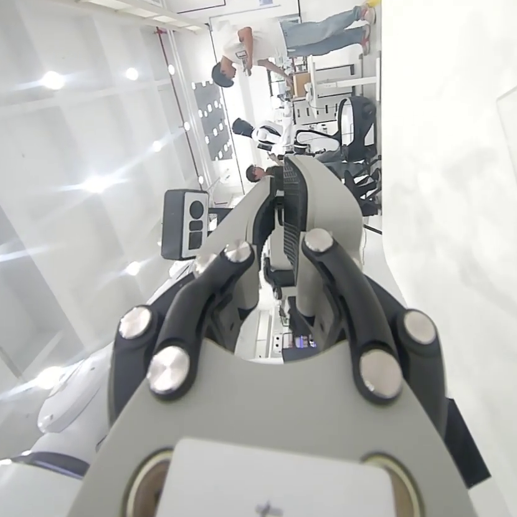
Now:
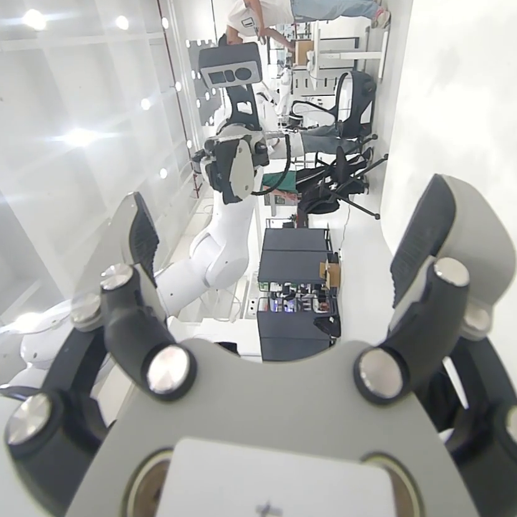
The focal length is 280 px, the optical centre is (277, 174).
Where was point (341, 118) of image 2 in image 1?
[345, 142]
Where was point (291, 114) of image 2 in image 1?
[296, 144]
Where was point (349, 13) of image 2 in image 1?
[339, 39]
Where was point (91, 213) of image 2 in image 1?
[109, 258]
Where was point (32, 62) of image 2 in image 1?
[51, 119]
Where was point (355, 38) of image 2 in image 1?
[350, 66]
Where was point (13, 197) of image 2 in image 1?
[35, 249]
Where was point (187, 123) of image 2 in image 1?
[197, 159]
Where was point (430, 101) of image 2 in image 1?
[408, 141]
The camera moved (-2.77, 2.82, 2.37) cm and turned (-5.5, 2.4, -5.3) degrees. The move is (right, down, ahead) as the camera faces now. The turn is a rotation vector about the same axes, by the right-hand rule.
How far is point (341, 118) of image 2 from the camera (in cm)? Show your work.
In image 1: (345, 142)
Lens distortion: small
Without the rotation = (345, 142) rotated by (5.5, -2.4, 5.3) degrees = (338, 121)
Parallax in x = 338 − 341 = -3 px, too small to triangulate
Estimated depth ≈ 299.7 cm
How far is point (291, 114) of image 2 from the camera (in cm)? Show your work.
In image 1: (296, 144)
Lens distortion: small
Without the rotation = (296, 144) rotated by (5.5, -2.4, 5.3) degrees = (288, 118)
Parallax in y = 118 − 114 = 4 px, too small to triangulate
Estimated depth ≈ 323.1 cm
